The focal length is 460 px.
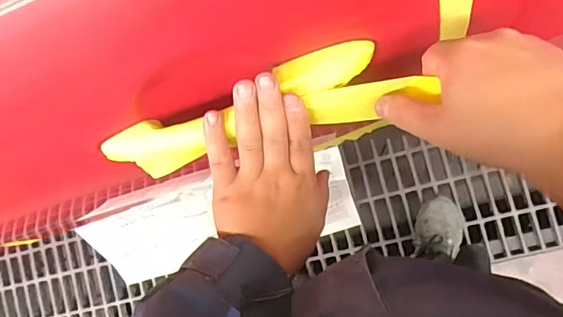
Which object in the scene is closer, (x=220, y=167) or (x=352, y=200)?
(x=220, y=167)

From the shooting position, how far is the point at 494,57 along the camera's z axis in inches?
10.88

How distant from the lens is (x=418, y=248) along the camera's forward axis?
3.514 ft

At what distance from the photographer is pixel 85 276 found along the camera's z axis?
1332 mm

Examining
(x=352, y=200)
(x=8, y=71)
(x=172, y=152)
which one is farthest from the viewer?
(x=352, y=200)

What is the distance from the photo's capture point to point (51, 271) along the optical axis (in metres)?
1.343

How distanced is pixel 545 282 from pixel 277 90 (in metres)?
1.022

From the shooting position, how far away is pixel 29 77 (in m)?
0.905

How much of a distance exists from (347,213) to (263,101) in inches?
34.72

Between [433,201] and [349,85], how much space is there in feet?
2.822

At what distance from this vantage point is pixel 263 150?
0.356 metres

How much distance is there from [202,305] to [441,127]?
0.201m

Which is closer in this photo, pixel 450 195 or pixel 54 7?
pixel 54 7

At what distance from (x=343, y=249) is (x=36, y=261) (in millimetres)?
894

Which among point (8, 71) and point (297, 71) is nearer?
point (297, 71)

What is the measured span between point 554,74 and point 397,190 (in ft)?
3.058

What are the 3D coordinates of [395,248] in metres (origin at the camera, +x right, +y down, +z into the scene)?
(0.293, 0.231, 1.179)

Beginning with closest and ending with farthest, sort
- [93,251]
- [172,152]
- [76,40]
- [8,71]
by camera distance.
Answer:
[172,152]
[8,71]
[76,40]
[93,251]

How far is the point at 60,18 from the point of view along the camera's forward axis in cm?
93.7

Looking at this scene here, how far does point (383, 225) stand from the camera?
1196mm

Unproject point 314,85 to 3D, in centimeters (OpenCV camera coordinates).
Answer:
(2.6, -5.6, 35.1)

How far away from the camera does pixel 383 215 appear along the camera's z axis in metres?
1.196

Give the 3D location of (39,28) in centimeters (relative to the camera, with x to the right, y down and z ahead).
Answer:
(-47.3, -25.5, 89.7)
